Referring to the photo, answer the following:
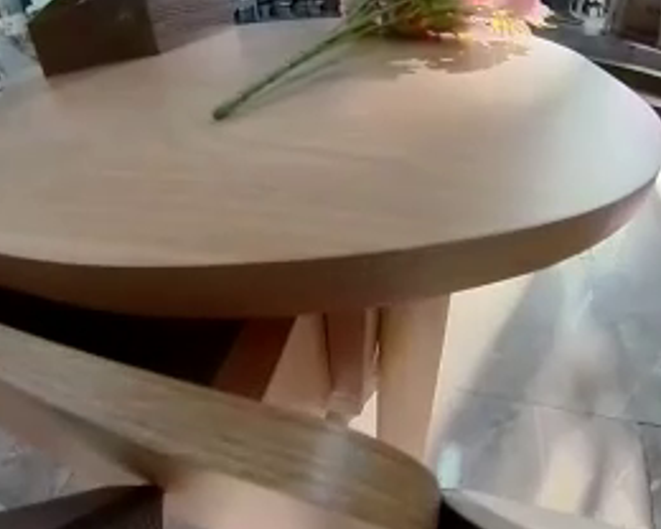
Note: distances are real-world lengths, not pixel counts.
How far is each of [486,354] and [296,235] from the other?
0.584 metres

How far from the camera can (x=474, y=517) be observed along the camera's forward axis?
0.068 meters

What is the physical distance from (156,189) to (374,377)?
5.18 inches

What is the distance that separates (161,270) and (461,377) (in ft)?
1.829

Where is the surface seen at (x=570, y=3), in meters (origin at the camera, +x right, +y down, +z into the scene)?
(1.976, -2.151, 2.603)

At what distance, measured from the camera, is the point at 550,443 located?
0.455m

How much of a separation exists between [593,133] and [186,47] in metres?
0.365

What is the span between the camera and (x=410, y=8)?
251 millimetres

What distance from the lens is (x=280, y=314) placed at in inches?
3.00

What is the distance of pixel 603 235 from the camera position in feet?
0.295

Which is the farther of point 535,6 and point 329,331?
point 535,6

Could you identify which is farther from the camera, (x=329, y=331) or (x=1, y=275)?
(x=329, y=331)

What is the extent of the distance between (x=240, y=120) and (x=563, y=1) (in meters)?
3.783

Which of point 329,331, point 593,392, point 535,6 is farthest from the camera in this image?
point 593,392

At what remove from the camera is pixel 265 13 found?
2.431 m

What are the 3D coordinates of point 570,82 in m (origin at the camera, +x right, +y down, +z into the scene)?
(0.127, -0.097, 0.179)

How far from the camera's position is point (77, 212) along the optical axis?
0.090 metres

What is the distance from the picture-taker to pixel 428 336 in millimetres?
155

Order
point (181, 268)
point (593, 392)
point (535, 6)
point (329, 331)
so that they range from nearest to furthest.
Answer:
1. point (181, 268)
2. point (329, 331)
3. point (535, 6)
4. point (593, 392)

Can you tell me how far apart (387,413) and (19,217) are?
0.609ft

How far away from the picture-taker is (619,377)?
528 mm

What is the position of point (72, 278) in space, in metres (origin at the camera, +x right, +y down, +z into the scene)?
(-0.058, 0.002, 0.075)

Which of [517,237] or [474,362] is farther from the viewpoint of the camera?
[474,362]
